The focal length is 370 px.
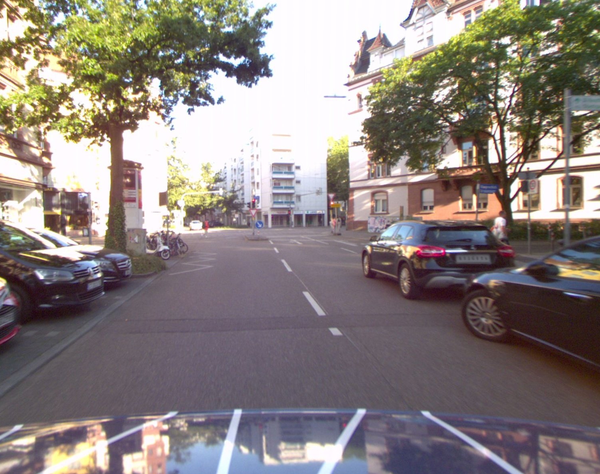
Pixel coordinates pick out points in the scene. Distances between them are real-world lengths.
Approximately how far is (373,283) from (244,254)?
8.59 m

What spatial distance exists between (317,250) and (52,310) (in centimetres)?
1536

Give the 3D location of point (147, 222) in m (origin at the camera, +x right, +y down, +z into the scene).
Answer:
(-19.20, -1.87, 43.54)

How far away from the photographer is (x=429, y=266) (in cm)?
683

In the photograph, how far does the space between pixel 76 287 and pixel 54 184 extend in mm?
38257

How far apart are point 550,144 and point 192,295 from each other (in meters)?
32.2

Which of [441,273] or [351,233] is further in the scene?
[351,233]

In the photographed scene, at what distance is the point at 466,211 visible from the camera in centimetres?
3504

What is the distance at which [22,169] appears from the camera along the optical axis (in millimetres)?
15920

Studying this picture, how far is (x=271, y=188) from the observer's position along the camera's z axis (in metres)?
67.9

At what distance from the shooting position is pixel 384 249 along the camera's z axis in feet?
28.7

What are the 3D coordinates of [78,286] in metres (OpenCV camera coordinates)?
(-3.72, 0.85, 5.66)

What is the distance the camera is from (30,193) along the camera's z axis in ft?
56.2

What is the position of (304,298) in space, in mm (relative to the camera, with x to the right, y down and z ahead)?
(47, 1306, 7929)

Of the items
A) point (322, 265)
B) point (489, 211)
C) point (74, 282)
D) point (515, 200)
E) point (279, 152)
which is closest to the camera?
point (74, 282)

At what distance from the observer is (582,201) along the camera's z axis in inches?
1186

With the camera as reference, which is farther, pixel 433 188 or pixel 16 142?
pixel 433 188

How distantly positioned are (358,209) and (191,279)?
34548mm

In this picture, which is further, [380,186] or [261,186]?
[261,186]

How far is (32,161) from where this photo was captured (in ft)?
54.9

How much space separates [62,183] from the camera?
118 ft

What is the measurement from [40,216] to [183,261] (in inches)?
376

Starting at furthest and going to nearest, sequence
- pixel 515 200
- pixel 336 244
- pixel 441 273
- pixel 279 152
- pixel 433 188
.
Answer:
1. pixel 279 152
2. pixel 433 188
3. pixel 515 200
4. pixel 336 244
5. pixel 441 273
